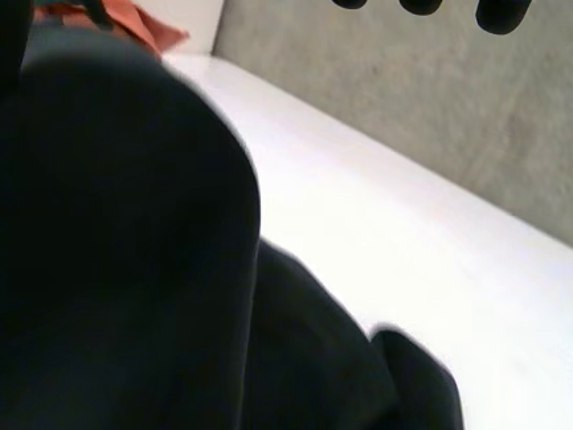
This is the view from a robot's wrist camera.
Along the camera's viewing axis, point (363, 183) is 66.5 cm out.
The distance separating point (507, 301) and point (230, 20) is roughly 75.2 cm.
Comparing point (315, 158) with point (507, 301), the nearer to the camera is point (507, 301).
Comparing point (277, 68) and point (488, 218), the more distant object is point (277, 68).
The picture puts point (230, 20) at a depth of 100.7 cm.
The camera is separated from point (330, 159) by 70.1 cm.
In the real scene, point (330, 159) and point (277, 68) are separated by 33.0 cm, point to point.
